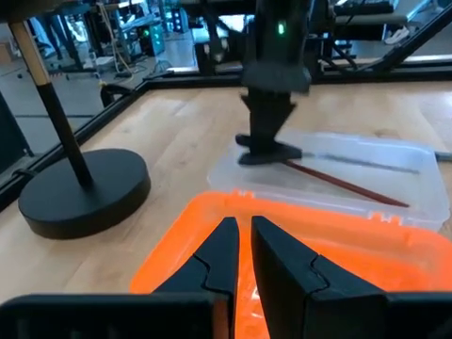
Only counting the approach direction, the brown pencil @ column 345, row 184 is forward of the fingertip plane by 22 cm.
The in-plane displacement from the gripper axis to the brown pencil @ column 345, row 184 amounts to 14 cm right and 7 cm down.
